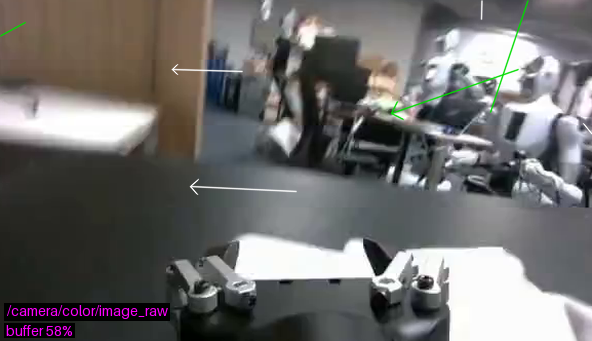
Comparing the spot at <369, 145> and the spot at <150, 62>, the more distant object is the spot at <369, 145>.
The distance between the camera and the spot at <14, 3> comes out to 1.08 m.
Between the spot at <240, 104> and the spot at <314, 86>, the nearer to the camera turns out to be the spot at <314, 86>.
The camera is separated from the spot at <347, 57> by 2.34 m.
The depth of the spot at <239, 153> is 3.83 m.
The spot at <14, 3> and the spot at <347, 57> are 1.81 m apart.
